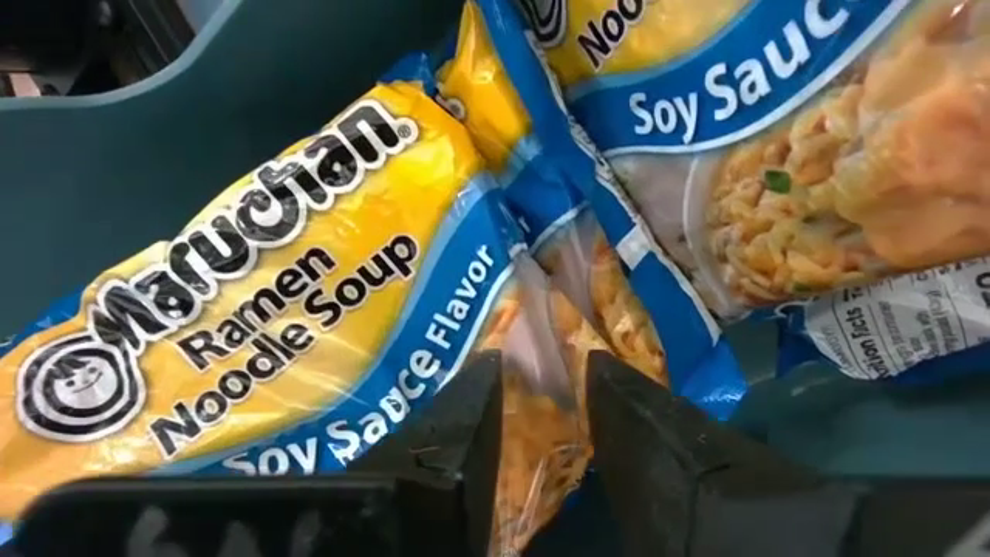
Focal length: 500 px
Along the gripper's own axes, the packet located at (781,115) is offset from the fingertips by 0.039 metres to the right, 0.053 metres up and 0.005 metres back.
